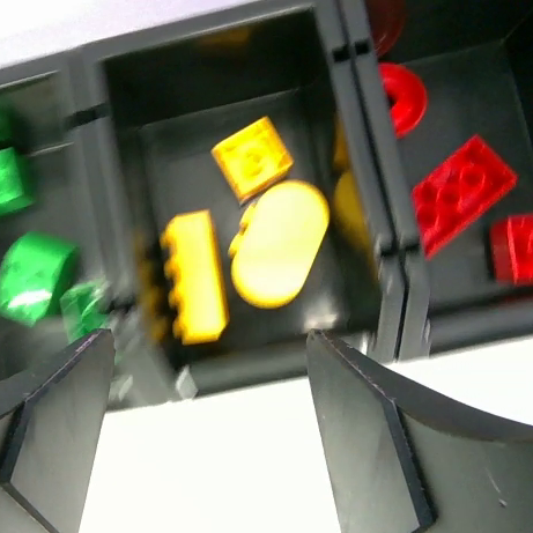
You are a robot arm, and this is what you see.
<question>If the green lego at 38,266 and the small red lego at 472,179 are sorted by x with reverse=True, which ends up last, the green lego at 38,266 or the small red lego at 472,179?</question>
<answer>The green lego</answer>
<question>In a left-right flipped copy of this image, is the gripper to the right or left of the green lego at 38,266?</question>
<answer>Left</answer>
